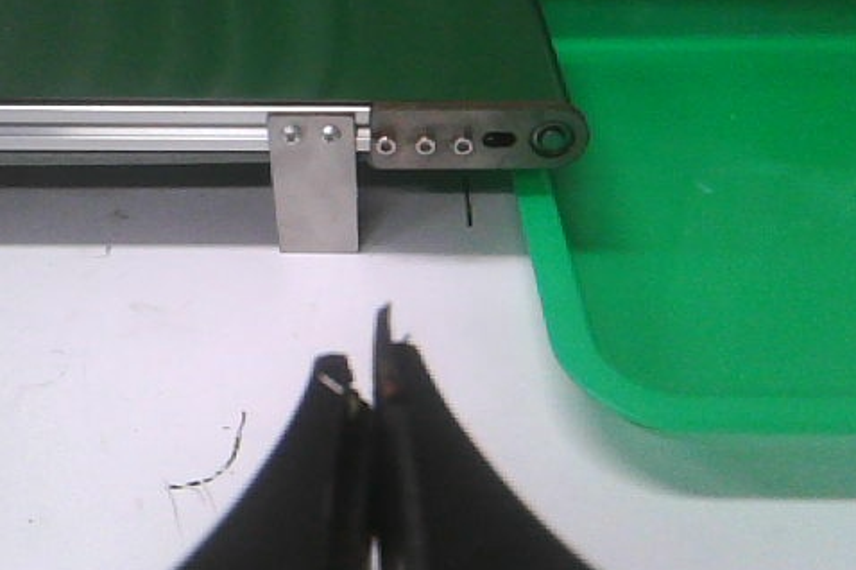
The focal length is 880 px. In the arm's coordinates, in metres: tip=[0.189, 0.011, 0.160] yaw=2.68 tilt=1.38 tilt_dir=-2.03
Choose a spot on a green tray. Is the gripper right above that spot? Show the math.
Green tray: pixel (753, 217)
Spot straight below the gripper: below the picture
Gap right in the picture ≈ 0.162 m
Gap up in the picture ≈ 0.231 m
Picture right, in the arm's axes = (cos(yaw), sin(yaw)) = (cos(2.68), sin(2.68)) = (-0.895, 0.445)
Picture up, in the arm's axes = (-sin(yaw), cos(yaw)) = (-0.445, -0.895)
Move = gap right × picture right + gap up × picture up = 0.162 × (-0.895, 0.445) + 0.231 × (-0.445, -0.895) = (-0.248, -0.135) m
Goal = tip + move = (0.189, 0.011) + (-0.248, -0.135) = (-0.059, -0.124) m
Distance to move = √((-0.248)² + (-0.135)²) = 0.282 m
Lined up (within 0.02 m)? 0.282 ≥ 0.02, so no
